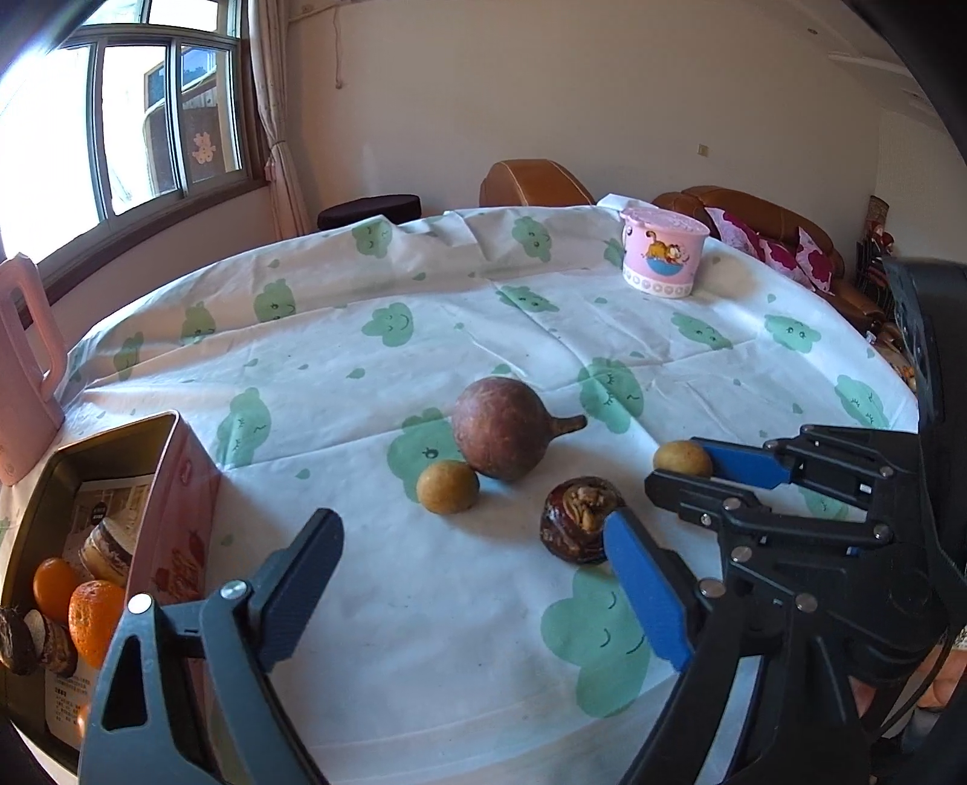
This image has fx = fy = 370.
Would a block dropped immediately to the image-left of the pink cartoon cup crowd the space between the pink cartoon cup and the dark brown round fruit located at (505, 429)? yes
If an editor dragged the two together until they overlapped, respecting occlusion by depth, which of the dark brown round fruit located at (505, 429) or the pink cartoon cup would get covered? the pink cartoon cup
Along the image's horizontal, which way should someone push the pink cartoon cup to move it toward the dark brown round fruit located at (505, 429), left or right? left
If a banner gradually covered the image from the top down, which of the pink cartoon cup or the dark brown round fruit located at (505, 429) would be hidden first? the pink cartoon cup
